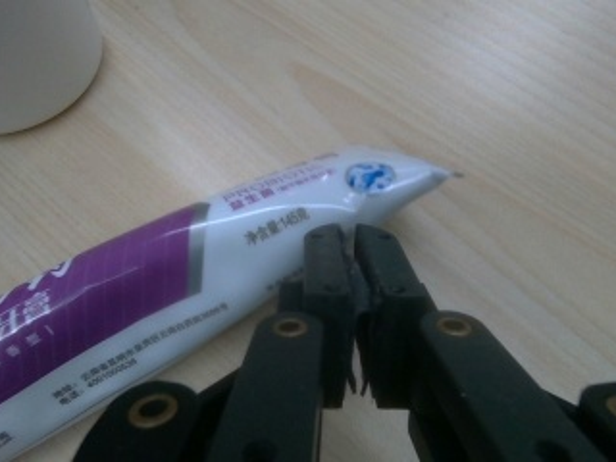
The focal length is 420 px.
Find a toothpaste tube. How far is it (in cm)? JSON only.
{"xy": [31, 360], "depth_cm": 10.2}
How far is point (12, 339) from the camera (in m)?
0.10
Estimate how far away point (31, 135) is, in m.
0.15
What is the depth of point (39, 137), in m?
0.15
